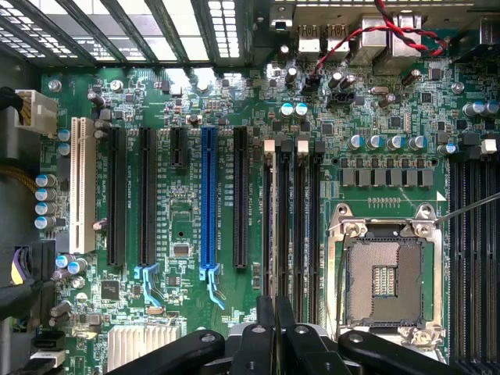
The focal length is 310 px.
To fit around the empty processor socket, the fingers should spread 1.9 inches.
